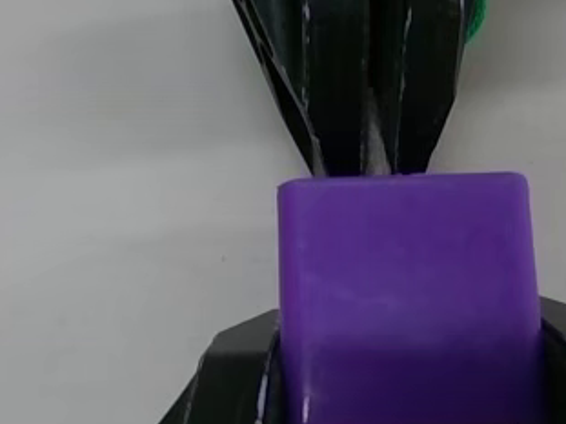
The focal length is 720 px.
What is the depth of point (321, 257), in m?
0.080
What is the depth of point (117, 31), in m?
0.120
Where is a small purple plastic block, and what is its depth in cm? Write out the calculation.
Position in the image: (408, 272)
Edge pixels: (281, 309), (538, 300)
Apparent size = √((538 - 281)² + (309 - 300)²) = 257 px
Actual size ≈ 2.9 cm
Distance = focal length × actual size / apparent size = 720 × 2.9 / 257 = 8.1 cm
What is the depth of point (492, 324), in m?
0.078
